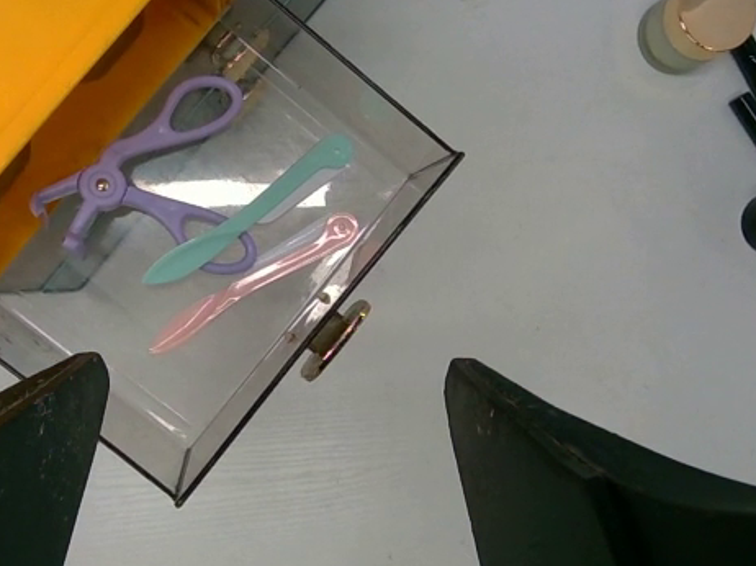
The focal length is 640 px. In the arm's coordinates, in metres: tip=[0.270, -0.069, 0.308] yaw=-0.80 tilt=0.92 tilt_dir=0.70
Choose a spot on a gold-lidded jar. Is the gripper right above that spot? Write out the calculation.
Gold-lidded jar: at (707, 13)
Going straight down, the gripper lands at: (260, 342)
Offset right in the picture ≈ 0.294 m
Offset up in the picture ≈ 0.212 m
Picture right, in the arm's axes = (cos(yaw), sin(yaw)) = (cos(-0.80), sin(-0.80)) = (0.697, -0.717)
Picture up, in the arm's axes = (-sin(yaw), cos(yaw)) = (0.717, 0.697)
Move = offset right · picture right + offset up · picture up = 0.294 · (0.697, -0.717) + 0.212 · (0.717, 0.697) = (0.357, -0.063) m
New position = tip + move = (0.270, -0.069) + (0.357, -0.063) = (0.627, -0.132) m
Distance to move = √(0.357² + (-0.063)²) = 0.363 m
Lined up (within 0.02 m)? 0.363 ≥ 0.02, so no
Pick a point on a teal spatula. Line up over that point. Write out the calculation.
Teal spatula: at (333, 152)
Going straight down, the gripper lands at: (260, 342)
Offset right in the picture ≈ 0.029 m
Offset up in the picture ≈ 0.082 m
Picture right, in the arm's axes = (cos(yaw), sin(yaw)) = (cos(-0.80), sin(-0.80)) = (0.697, -0.717)
Picture up, in the arm's axes = (-sin(yaw), cos(yaw)) = (0.717, 0.697)
Move = offset right · picture right + offset up · picture up = 0.029 · (0.697, -0.717) + 0.082 · (0.717, 0.697) = (0.079, 0.036) m
New position = tip + move = (0.270, -0.069) + (0.079, 0.036) = (0.349, -0.033) m
Distance to move = √(0.079² + 0.036²) = 0.087 m
Lined up before moving (within 0.02 m)? 0.087 ≥ 0.02, so no
